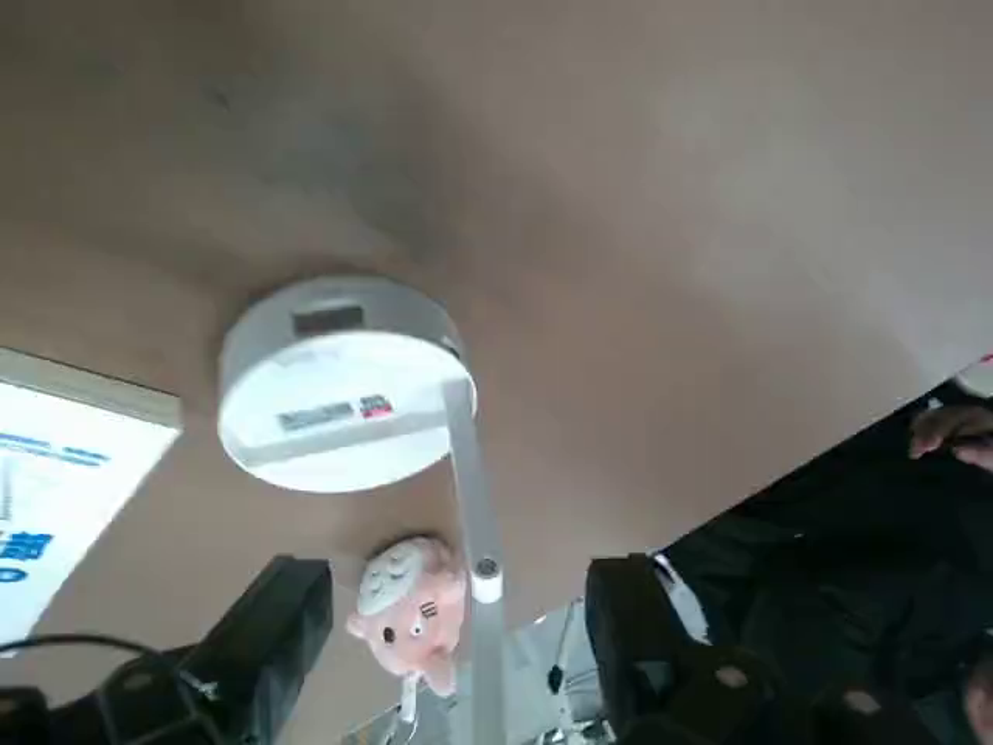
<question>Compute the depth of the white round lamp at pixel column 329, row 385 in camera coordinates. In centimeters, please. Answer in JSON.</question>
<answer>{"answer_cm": 25.5}</answer>
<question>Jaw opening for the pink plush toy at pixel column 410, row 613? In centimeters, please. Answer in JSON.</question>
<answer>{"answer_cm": 7.5}</answer>
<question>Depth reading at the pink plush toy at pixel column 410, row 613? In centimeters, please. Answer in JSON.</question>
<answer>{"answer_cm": 40.9}</answer>
